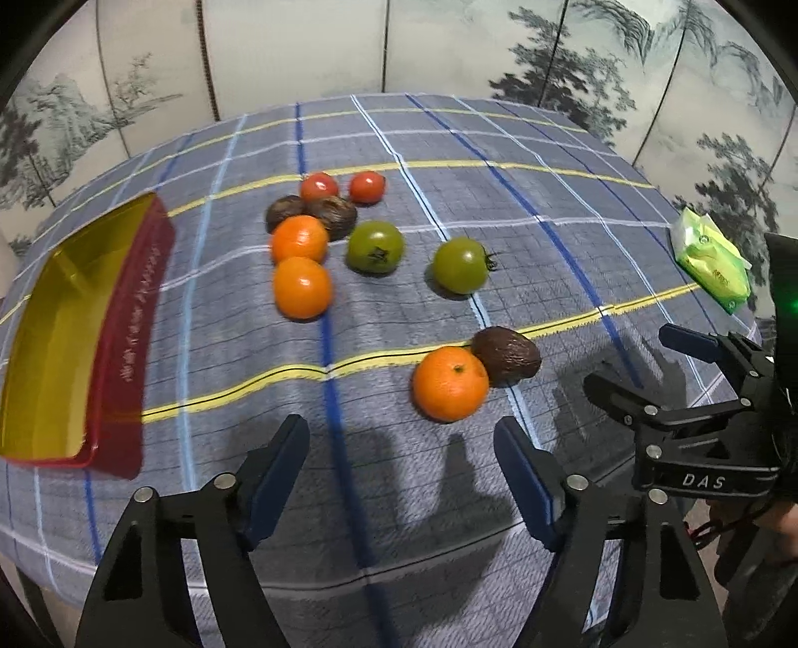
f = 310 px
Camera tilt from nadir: 33 deg
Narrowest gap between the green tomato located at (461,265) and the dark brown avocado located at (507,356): 35 millimeters
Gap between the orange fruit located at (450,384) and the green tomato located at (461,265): 49 millimeters
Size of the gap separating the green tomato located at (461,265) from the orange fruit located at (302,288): 63 millimeters
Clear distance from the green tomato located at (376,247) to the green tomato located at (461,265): 21 millimeters
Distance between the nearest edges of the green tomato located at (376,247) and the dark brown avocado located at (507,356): 70 millimeters
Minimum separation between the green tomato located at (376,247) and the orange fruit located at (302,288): 24 millimeters
